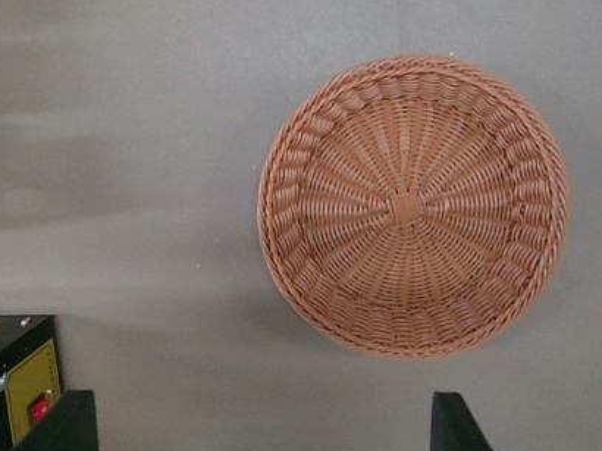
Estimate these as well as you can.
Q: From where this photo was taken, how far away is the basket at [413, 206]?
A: 0.58 metres
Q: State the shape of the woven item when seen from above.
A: Round
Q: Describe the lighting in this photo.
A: Soft and slightly dim, with faint shadows
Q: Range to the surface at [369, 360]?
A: 0.63 metres
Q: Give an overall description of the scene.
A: An empty, round, brownish-orange woven basket sits on a plain grey surface, seen from above. At the left edge is part of a black and yellow object with a red part on it. Two dark gripper fingers poke in at the bottom of the view.
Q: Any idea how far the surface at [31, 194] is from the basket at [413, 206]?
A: 0.41 metres
